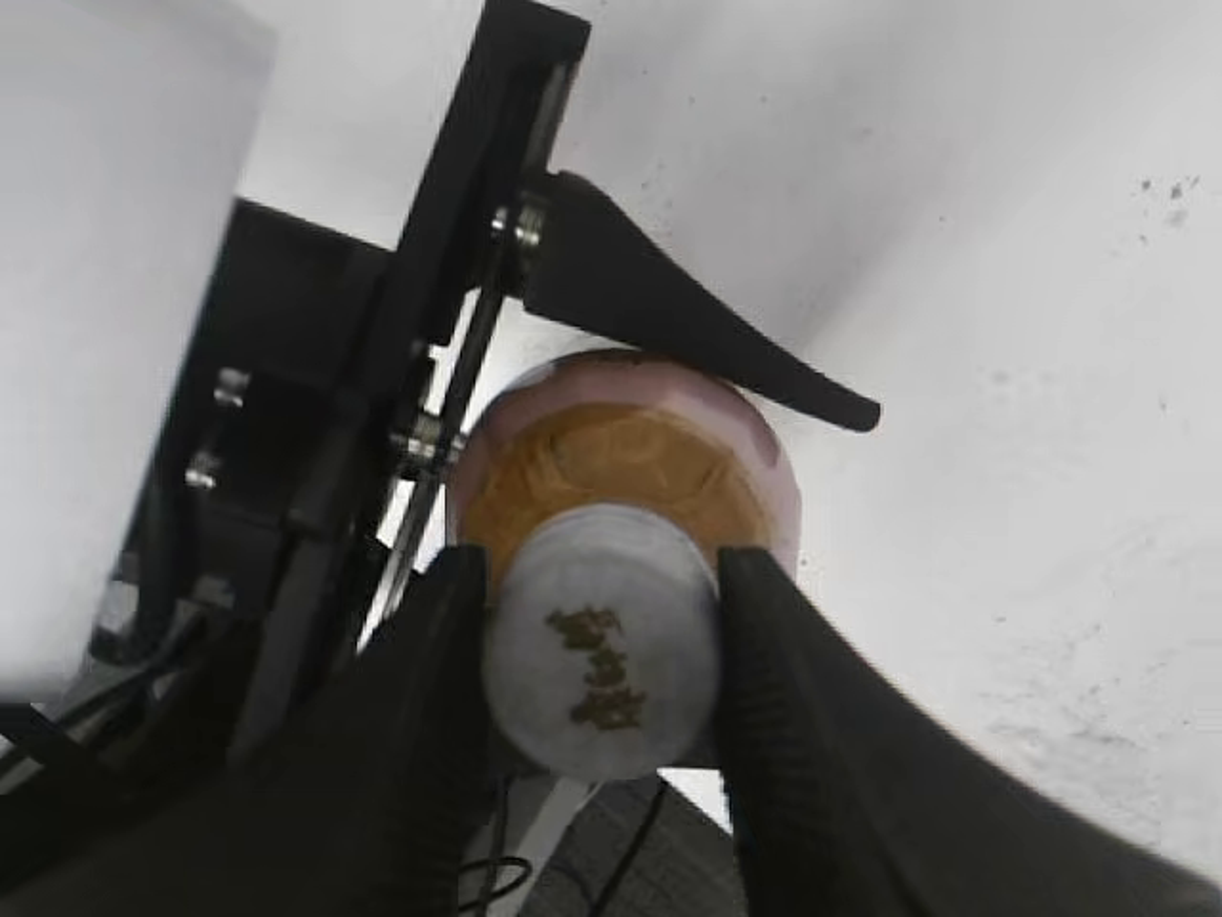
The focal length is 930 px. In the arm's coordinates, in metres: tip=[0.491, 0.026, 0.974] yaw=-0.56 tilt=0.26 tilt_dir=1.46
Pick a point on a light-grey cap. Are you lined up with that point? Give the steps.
Light-grey cap: pixel (596, 644)
Where the gripper would land: (606, 619)
Offset right in the picture: about 0.000 m
Offset up in the picture: about 0.004 m
Picture right, in the arm's axes = (cos(yaw), sin(yaw)) = (cos(-0.56), sin(-0.56)) = (0.847, -0.531)
Picture up, in the arm's axes = (-sin(yaw), cos(yaw)) = (0.531, 0.847)
Move = offset right * picture right + offset up * picture up = 0.000 * (0.847, -0.531) + 0.004 * (0.531, 0.847) = (0.002, 0.003) m
Goal = tip + move = (0.491, 0.026) + (0.002, 0.003) = (0.493, 0.029) m
Length of the move = sqrt(0.002^2 + 0.003^2) = 0.004 m
Lined up (within 0.02 m)? 0.004 < 0.02, so yes
